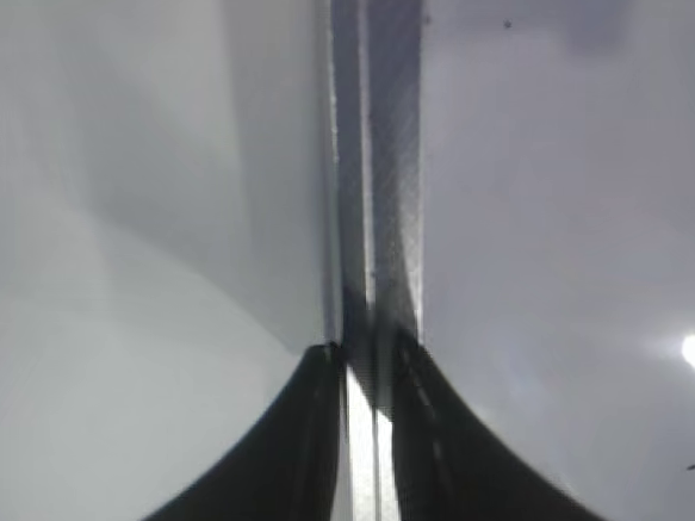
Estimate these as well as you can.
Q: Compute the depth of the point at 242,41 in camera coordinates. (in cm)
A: From the viewpoint of this photo, the point at 242,41 is 13cm away.
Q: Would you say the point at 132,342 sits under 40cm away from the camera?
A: yes
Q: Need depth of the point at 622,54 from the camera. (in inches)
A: The camera sees the point at 622,54 at a depth of 5in.
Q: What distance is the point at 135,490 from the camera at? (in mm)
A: Relative to the camera, the point at 135,490 sits at a depth of 182mm.
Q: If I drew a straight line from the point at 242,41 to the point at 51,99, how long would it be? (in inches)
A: The point at 242,41 and the point at 51,99 are 2in apart.
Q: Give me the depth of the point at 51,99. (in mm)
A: The depth of the point at 51,99 is 133mm.
